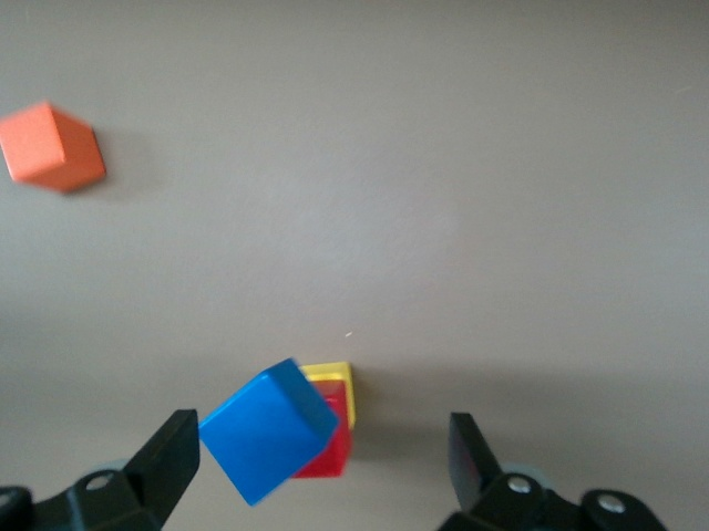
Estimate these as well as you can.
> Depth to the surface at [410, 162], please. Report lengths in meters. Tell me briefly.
Looking through the camera, the surface at [410, 162] is about 0.360 m away.
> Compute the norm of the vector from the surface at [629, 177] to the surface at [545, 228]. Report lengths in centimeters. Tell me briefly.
The surface at [545, 228] lies at a distance from the surface at [629, 177] of about 7.8 cm.
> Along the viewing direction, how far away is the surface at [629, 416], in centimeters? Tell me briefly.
The surface at [629, 416] has a depth from the camera of 33.0 cm.
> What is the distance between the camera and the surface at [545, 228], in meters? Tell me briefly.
The depth of the surface at [545, 228] is 0.346 m.
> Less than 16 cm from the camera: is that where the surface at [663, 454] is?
no
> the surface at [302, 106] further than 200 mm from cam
yes
